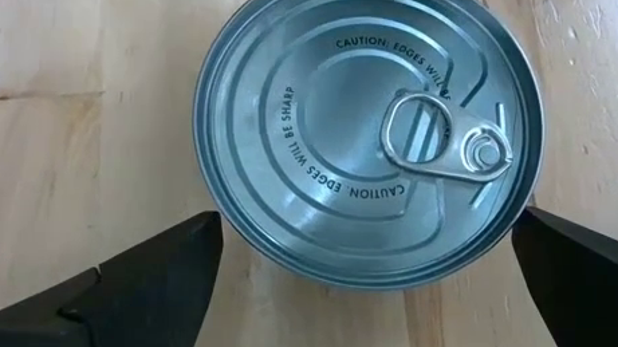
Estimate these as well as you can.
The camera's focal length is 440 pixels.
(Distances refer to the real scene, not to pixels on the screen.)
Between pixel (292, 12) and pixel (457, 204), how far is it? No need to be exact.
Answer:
7 centimetres.
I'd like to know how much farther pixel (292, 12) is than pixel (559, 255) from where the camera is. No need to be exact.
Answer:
3 centimetres.
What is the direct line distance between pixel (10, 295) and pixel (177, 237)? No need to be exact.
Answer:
7 centimetres.
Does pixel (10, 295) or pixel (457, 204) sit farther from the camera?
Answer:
Pixel (10, 295).
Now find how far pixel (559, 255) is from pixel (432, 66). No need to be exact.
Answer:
6 centimetres.
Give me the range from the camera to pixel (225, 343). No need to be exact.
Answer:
13 centimetres.
